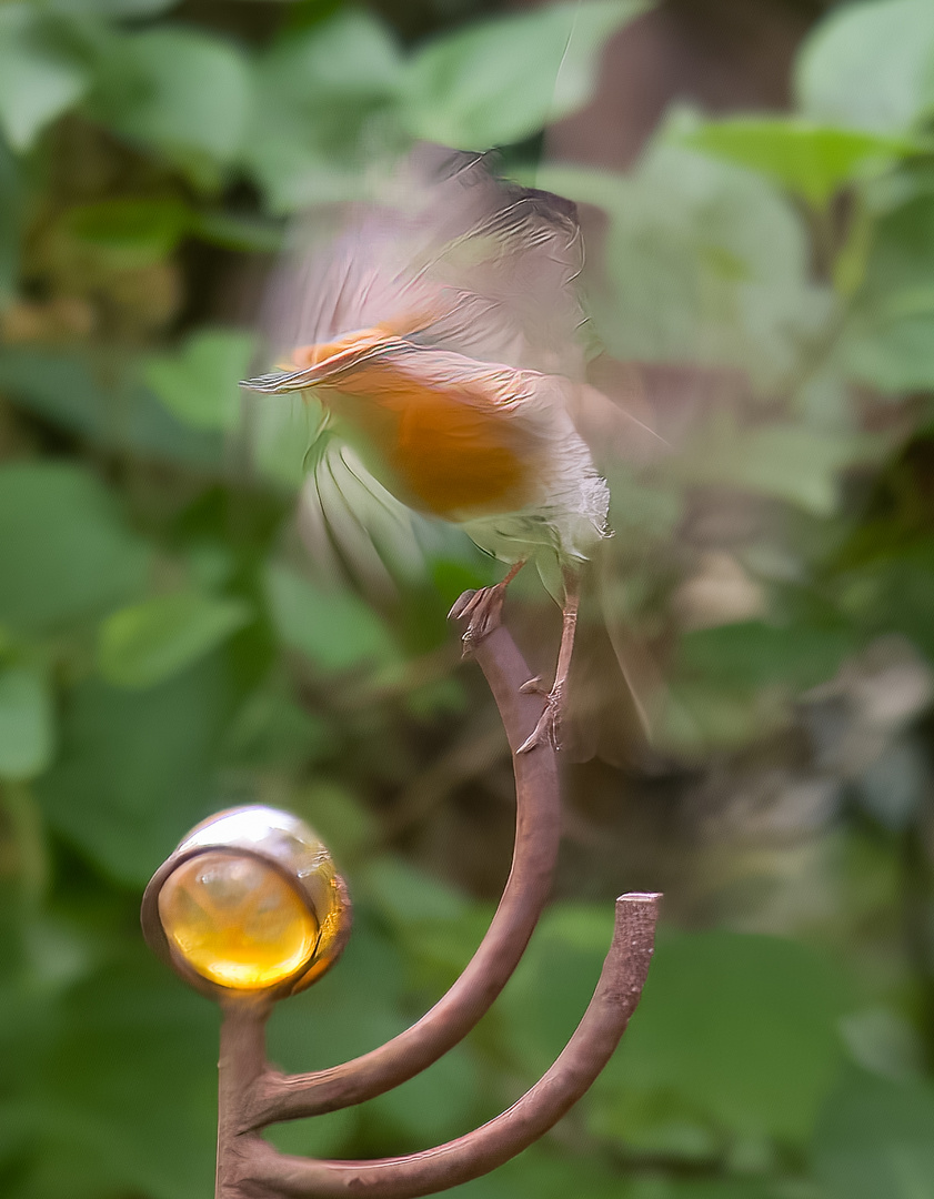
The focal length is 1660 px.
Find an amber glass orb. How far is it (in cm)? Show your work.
Location: (237, 919)
Edges: (164, 883), (310, 959)
Size in the image = √((310 − 164)² + (959 − 883)²) = 165 px
Physical size ≈ 3.8 cm
Distance from the camera = focal length × physical size / size in the image = 1660 × 3.8 / 165 = 38.2 cm
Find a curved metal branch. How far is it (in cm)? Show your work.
Location: (491, 949)
Edges: (335, 1108), (541, 702)
Size in the image = √((541 − 335)² + (1108 − 702)²) = 455 px
Physical size ≈ 10.7 cm
Distance from the camera = focal length × physical size / size in the image = 1660 × 10.7 / 455 = 39.0 cm
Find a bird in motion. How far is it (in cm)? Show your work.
Location: (461, 372)
Edges: (398, 175), (556, 741)
Size in the image = √((556 − 398)² + (741 − 175)²) = 588 px
Physical size ≈ 14.0 cm
Distance from the camera = focal length × physical size / size in the image = 1660 × 14.0 / 588 = 39.5 cm
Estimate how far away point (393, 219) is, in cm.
40.4
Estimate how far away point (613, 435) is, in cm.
41.7
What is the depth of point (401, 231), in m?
0.40
